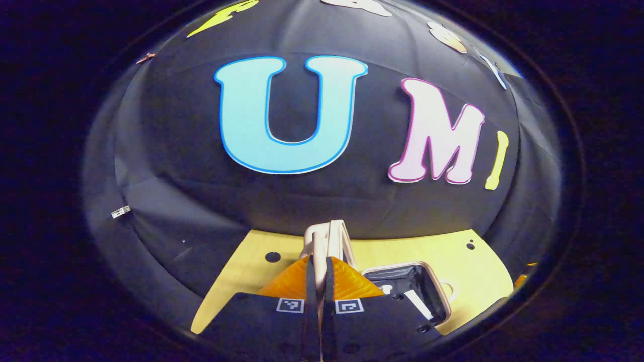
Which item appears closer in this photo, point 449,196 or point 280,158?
point 280,158

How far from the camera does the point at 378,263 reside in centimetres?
51.6

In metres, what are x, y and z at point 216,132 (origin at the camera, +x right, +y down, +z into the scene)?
(-0.261, -0.148, 0.321)

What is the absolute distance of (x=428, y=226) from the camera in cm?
53.9

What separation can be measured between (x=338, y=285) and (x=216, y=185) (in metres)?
0.462

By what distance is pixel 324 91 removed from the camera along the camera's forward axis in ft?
0.932

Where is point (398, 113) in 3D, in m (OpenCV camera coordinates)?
(0.180, -0.189, 0.311)

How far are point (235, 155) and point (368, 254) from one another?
0.600m

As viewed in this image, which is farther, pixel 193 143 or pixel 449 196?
pixel 449 196

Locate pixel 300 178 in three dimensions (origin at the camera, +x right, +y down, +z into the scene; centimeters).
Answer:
(-5.2, -1.8, 40.0)

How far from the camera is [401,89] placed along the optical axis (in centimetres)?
27.4

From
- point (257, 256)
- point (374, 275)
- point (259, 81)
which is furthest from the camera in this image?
point (257, 256)

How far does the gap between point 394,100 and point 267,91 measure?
0.283m

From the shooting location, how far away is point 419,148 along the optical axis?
1.141ft

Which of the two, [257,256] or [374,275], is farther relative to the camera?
[257,256]

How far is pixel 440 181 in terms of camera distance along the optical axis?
1.350 ft

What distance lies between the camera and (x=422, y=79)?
24.0 cm

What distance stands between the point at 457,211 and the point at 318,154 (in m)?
0.635

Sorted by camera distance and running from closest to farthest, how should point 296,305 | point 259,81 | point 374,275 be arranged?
point 296,305 < point 259,81 < point 374,275

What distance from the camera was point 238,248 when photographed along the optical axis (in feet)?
1.790

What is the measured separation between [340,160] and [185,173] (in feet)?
1.549

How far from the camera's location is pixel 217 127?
315 millimetres

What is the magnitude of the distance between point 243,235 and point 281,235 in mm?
161
